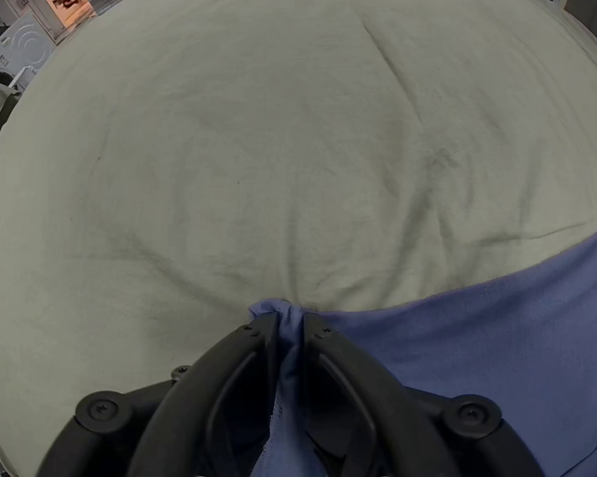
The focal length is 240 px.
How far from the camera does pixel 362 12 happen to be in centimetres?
15.7

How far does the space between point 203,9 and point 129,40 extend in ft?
0.383

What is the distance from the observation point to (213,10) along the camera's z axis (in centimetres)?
18.8

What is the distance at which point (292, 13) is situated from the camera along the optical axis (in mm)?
165

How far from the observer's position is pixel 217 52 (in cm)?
15.6

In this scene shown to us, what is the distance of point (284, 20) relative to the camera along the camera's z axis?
0.530 feet

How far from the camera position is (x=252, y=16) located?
170mm

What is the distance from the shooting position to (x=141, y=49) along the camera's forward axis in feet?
0.605

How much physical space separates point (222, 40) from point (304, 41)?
0.252 feet

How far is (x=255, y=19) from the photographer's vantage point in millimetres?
167

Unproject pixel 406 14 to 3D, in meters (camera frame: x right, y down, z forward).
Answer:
(0.110, -0.217, 0.154)

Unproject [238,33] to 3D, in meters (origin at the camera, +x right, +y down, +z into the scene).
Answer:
(-0.054, -0.183, 0.162)

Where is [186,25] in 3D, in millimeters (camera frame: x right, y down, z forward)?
(-130, -240, 185)

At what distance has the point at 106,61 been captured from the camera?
0.195 meters
